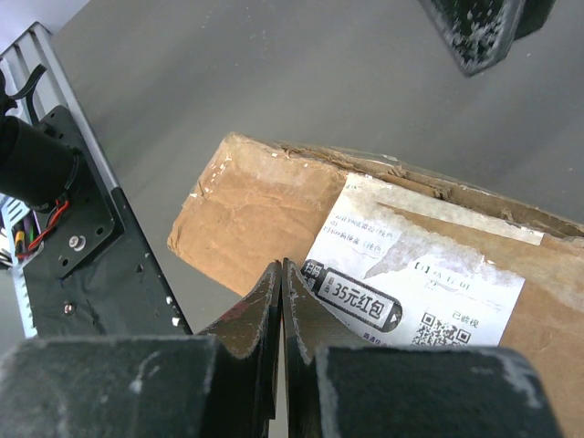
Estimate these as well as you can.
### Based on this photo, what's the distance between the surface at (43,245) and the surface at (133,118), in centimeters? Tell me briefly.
Measured point to point, the surface at (43,245) and the surface at (133,118) are 14.2 cm apart.

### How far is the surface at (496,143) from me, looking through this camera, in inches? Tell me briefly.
The surface at (496,143) lies at roughly 8.1 in from the camera.

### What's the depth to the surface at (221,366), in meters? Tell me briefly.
From where the picture was taken, the surface at (221,366) is about 0.033 m away.

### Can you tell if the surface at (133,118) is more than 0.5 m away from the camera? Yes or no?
No.

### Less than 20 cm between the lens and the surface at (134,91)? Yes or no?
No.

